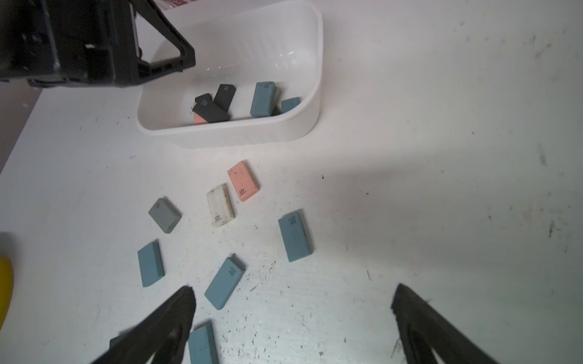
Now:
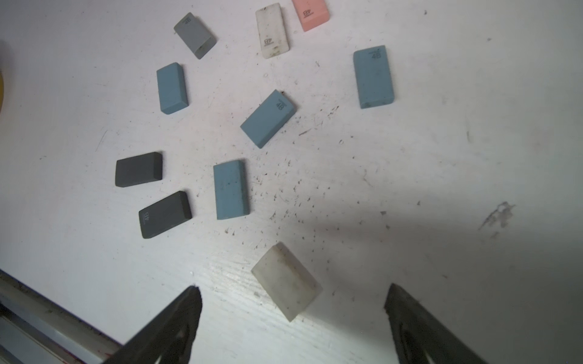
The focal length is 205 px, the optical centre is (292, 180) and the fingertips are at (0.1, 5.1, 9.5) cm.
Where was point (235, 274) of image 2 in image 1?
out of view
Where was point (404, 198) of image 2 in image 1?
[334, 337]
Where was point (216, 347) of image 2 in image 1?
out of view
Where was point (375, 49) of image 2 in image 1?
[292, 216]
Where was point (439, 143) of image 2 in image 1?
[350, 284]
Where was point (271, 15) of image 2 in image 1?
[217, 196]
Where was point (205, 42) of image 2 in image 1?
[172, 222]
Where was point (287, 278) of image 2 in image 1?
out of view
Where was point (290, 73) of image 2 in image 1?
[237, 237]
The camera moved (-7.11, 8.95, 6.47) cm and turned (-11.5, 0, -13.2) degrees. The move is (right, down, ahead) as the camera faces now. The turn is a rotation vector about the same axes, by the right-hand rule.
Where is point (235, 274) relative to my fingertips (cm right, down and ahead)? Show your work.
Match in image 1: out of view, so can't triangulate
Depth ≈ 16.6 cm
Right of the camera ≈ -4.6 cm
Down from the camera ≈ 7.1 cm
From the fingertips = (right, down, depth) − fingertips = (-4.6, 7.1, 16.6) − (0.1, 5.1, 9.5) = (-4.7, 2.0, 7.1) cm
Between the fingers? no
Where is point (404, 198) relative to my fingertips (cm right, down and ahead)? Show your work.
Match in image 1: (334, 337)
Lens distortion: small
With the camera's turn undone = (334, 337) rotated by (11.5, 0, 13.2) degrees = (301, 285)
Shift in x = 301 − 404 = -103 px
Pixels from centre = 301 − 292 = 9 px
Depth = (focal length × move right − pixels from centre × move ahead) / shift = (205 × (-7.11) − 9 × 6.47) / (-103) = (-1457.55 − 58.23) / (-103) = -1515.78 / (-103) = 14.7 cm
Right of the camera = (x − centre x) × depth / focal length = (404 − 292) × 14.7 / 205 = 8.0 cm
Down from the camera = (y − centre y) × depth / focal length = (198 − 180) × 14.7 / 205 = 1.3 cm
From the fingertips = (right, down, depth) − fingertips = (8.0, 1.3, 14.7) − (0.1, 5.1, 9.5) = (7.9, -3.8, 5.2) cm
Between the fingers? no
